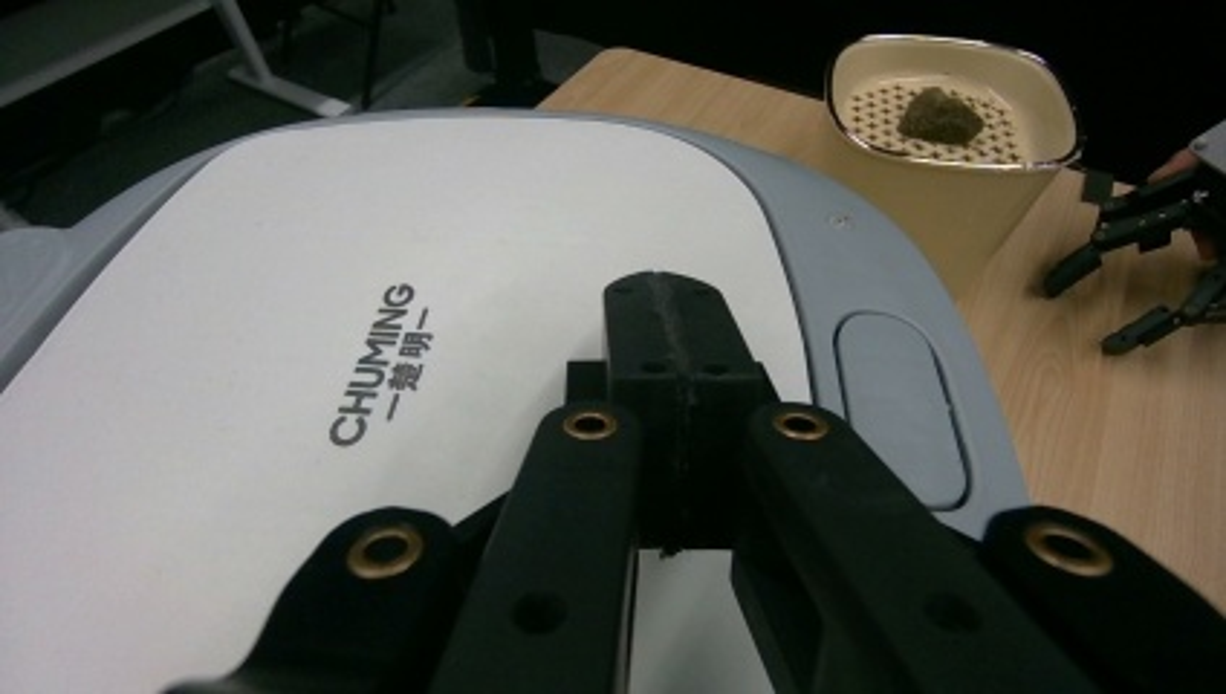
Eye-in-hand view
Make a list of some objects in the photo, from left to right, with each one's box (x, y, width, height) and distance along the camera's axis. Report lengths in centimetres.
1. cream plastic bin: [818, 35, 263, 263]; 36.6 cm
2. brown clump: [896, 87, 87, 58]; 39.5 cm

